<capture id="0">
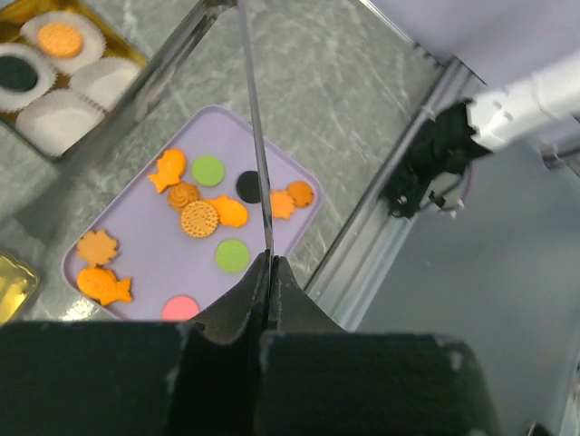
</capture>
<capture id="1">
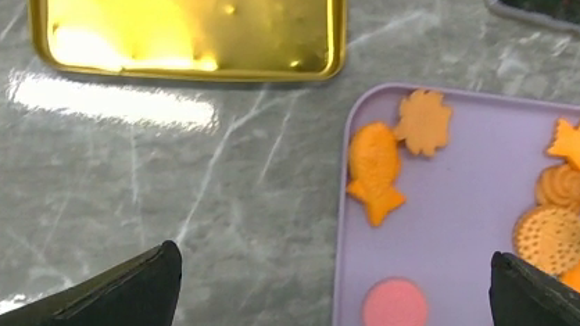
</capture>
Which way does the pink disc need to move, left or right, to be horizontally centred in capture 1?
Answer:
left
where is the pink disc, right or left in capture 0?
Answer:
left
